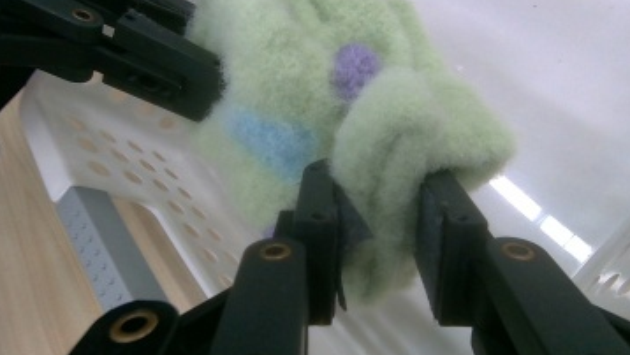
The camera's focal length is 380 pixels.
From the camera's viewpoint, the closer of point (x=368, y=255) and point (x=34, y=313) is point (x=368, y=255).
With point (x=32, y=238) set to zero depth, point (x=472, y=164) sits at -17cm.
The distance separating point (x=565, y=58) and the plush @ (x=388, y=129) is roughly 14cm.
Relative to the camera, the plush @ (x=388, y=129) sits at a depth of 8cm.
